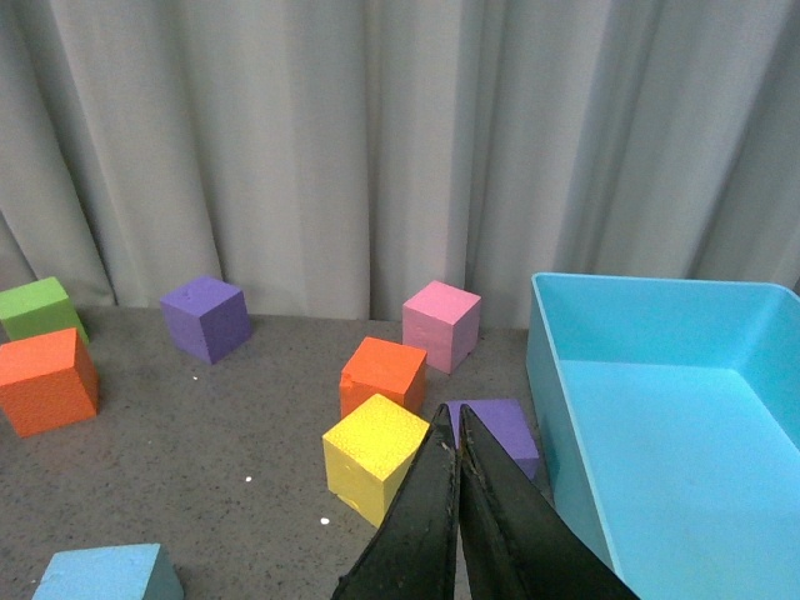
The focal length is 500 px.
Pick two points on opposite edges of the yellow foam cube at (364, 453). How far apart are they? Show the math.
Real size: about 8.4 cm
Opposite edges: (341, 500), (391, 400)
Size in the image = sqrt((391 - 341)^2 + (500 - 400)^2) = 112 px
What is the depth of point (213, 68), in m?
0.462
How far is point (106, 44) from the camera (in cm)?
41.2
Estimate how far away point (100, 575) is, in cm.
26.6
